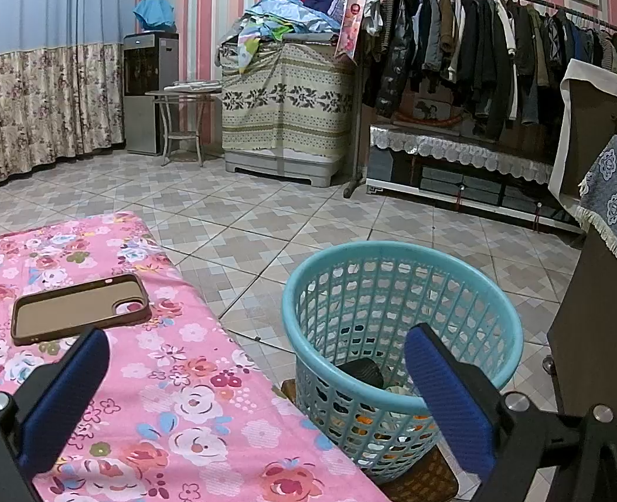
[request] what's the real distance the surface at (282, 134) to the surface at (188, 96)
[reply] roughly 0.90 metres
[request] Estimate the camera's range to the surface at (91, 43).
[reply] roughly 2.13 metres
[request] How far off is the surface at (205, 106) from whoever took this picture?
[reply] roughly 2.45 metres
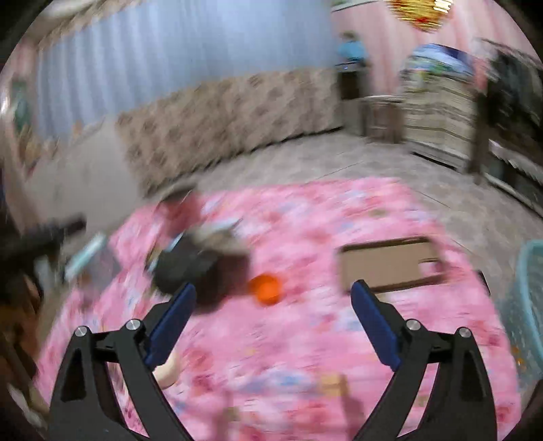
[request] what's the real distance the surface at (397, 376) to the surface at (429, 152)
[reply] roughly 2.19 metres
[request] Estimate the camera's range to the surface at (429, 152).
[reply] roughly 1.50 metres
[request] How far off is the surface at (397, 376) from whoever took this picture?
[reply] roughly 0.04 metres
